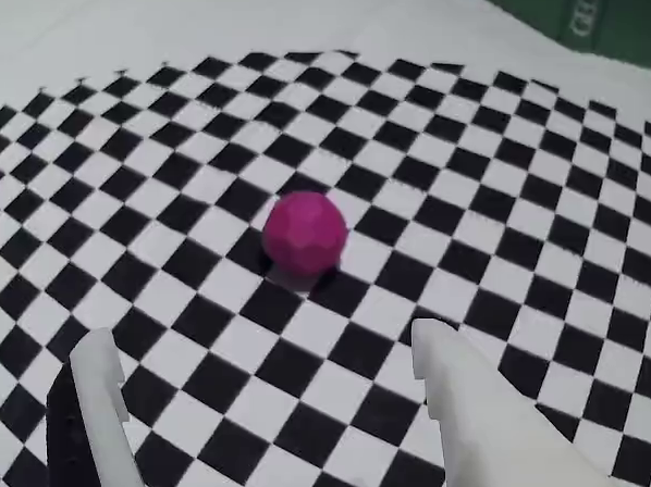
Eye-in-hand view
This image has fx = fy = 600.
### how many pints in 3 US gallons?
24 pints

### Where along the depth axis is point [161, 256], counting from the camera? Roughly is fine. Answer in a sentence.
Relative to the camera, point [161, 256] sits at a depth of 10 in.

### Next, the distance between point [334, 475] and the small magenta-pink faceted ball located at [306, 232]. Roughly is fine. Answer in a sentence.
Between point [334, 475] and the small magenta-pink faceted ball located at [306, 232], the distance is 4 in.

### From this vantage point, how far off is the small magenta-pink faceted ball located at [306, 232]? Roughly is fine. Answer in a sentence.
The distance from the camera to the small magenta-pink faceted ball located at [306, 232] is 9 in.

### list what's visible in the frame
A faceted magenta ball, a black-and-white checkered surface, two pale gripper fingers and a green item in the top right corner.

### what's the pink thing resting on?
It's resting on a black-and-white checkered surface.

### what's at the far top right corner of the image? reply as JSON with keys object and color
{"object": "flat item with pale markings, unclear what it is", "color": "green"}

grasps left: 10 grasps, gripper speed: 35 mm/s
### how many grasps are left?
There are 10 grasps left.

